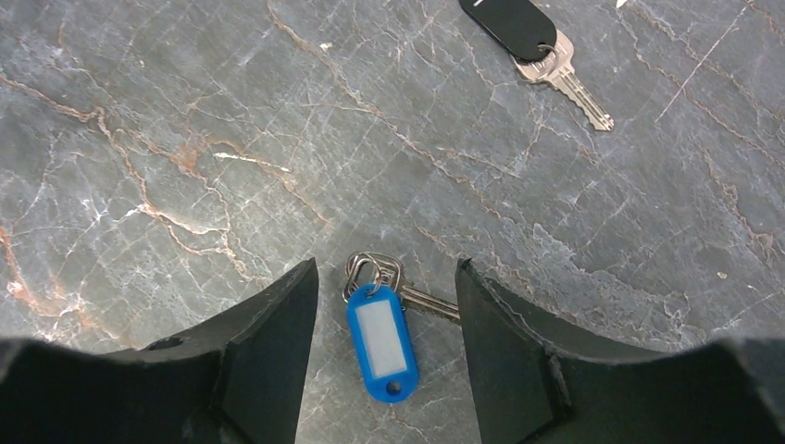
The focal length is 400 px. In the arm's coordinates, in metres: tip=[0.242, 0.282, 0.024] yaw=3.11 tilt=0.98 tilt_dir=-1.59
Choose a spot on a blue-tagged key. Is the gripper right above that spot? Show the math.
Blue-tagged key: at (381, 342)
Where the gripper would land: (387, 267)
Gap right in the picture ≈ -0.002 m
Gap up in the picture ≈ -0.029 m
Picture right, in the arm's axes = (cos(yaw), sin(yaw)) = (cos(3.11), sin(3.11)) = (-1.000, 0.032)
Picture up, in the arm's axes = (-sin(yaw), cos(yaw)) = (-0.032, -1.000)
Move = gap right × picture right + gap up × picture up = -0.002 × (-1.000, 0.032) + (-0.029) × (-0.032, -1.000) = (0.003, 0.029) m
Target = tip + move = (0.242, 0.282) + (0.003, 0.029) = (0.245, 0.311) m
Length of the move = √(0.003² + 0.029²) = 0.029 m
Lined up (within 0.02 m)? 0.029 ≥ 0.02, so no
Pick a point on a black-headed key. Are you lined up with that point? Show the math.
Black-headed key: at (518, 23)
Where the gripper would land: (387, 267)
Gap right in the picture ≈ 0.055 m
Gap up in the picture ≈ 0.103 m
Picture right, in the arm's axes = (cos(yaw), sin(yaw)) = (cos(3.11), sin(3.11)) = (-1.000, 0.032)
Picture up, in the arm's axes = (-sin(yaw), cos(yaw)) = (-0.032, -1.000)
Move = gap right × picture right + gap up × picture up = 0.055 × (-1.000, 0.032) + 0.103 × (-0.032, -1.000) = (-0.058, -0.101) m
Target = tip + move = (0.242, 0.282) + (-0.058, -0.101) = (0.184, 0.181) m
Length of the move = √((-0.058)² + (-0.101)²) = 0.116 m
Lined up (within 0.02 m)? 0.116 ≥ 0.02, so no
